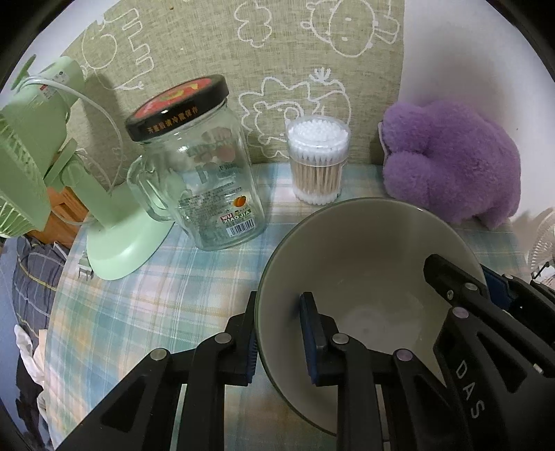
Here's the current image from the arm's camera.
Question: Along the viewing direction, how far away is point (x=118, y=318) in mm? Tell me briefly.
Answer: Somewhere near 169mm.

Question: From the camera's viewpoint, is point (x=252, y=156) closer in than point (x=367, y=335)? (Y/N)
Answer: N

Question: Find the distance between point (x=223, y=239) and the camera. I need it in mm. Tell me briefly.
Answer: Around 181mm.

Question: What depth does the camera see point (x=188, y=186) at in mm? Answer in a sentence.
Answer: It's about 129mm away.

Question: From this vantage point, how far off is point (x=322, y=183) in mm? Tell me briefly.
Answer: 186mm.

